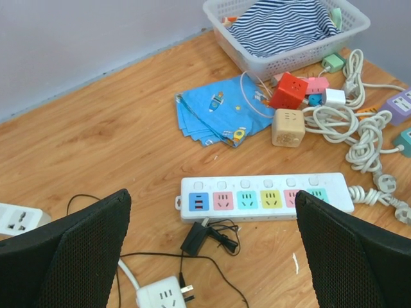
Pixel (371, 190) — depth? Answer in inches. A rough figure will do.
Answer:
19 in
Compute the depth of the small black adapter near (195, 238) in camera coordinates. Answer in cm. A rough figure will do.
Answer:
43 cm
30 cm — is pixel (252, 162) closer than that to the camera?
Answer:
No
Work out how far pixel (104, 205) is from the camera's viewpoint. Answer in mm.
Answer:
115 mm
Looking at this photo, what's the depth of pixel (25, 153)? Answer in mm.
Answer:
566 mm
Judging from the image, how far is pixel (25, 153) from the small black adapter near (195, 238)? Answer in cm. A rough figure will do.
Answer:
40 cm
